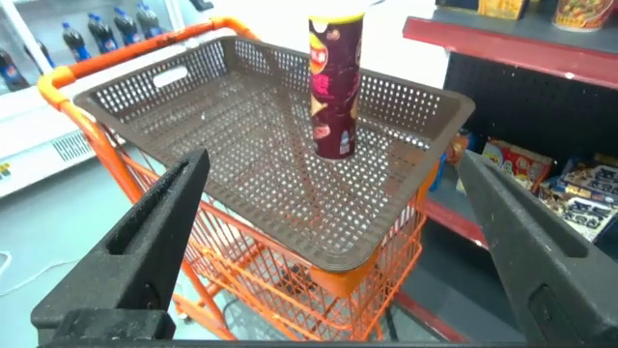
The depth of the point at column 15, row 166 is 1.4 m.
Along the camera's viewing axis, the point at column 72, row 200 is 1.5 m out.
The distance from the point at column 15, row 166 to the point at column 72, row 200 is 0.3 m.
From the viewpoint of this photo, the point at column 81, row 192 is 1.5 m away.
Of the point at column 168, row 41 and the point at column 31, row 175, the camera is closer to the point at column 168, row 41.
